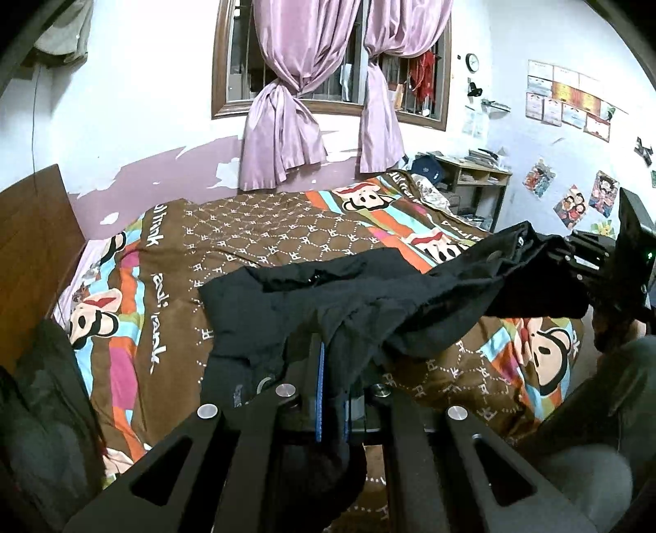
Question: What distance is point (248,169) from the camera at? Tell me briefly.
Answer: 117.2 cm, roughly.

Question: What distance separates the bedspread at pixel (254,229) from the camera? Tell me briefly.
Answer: Depth: 87.9 cm.

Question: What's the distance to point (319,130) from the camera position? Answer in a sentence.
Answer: Point (319,130) sits about 123.4 cm away.

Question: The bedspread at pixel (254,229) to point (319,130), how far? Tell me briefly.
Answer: Somewhere around 76.7 cm.

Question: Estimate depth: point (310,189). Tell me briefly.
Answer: Somewhere near 147.0 cm.

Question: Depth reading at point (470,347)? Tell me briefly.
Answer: Roughly 52.9 cm.

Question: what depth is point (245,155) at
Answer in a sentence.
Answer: It's roughly 113.2 cm from the lens.

